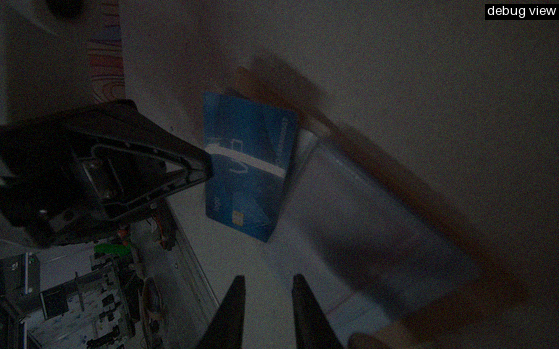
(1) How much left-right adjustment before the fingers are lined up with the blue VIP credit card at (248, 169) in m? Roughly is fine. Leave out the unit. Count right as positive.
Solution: -0.01
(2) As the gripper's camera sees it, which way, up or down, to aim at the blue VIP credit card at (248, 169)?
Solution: up
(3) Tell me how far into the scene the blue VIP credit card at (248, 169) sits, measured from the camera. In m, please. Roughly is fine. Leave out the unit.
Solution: 0.12
